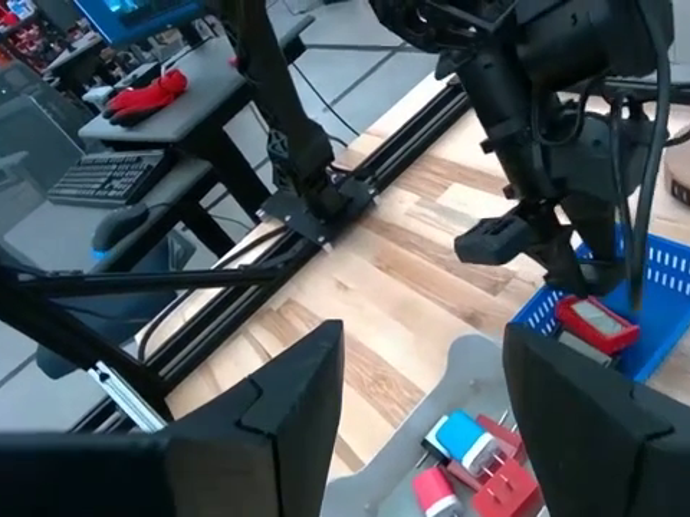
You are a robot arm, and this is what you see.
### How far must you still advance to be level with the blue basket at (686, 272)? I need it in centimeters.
28.4 centimeters or so.

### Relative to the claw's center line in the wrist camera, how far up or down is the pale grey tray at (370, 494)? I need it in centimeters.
Should be 27.4 centimeters down.

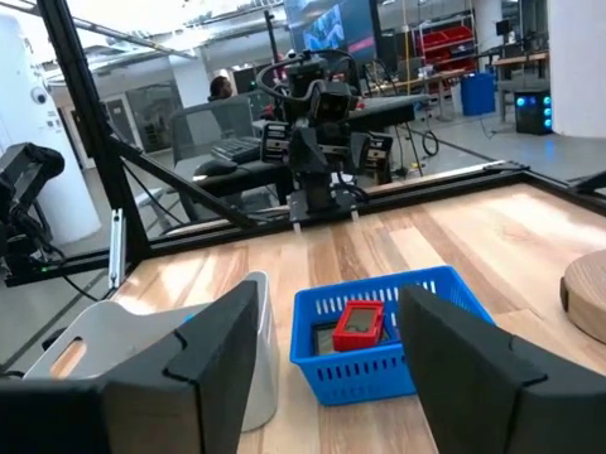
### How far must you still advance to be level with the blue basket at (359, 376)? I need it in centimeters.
15.8 centimeters or so.

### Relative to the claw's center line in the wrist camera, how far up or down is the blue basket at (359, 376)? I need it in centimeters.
Should be 16.0 centimeters down.

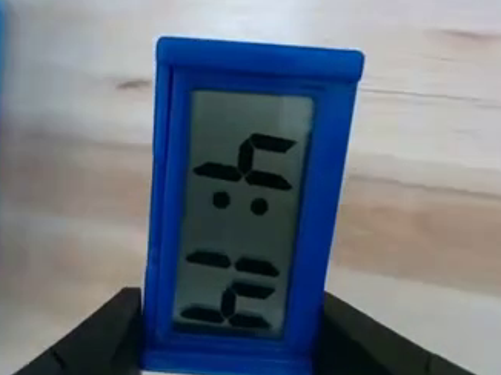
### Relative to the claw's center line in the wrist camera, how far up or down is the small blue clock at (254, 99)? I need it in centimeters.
Should be 4.6 centimeters up.

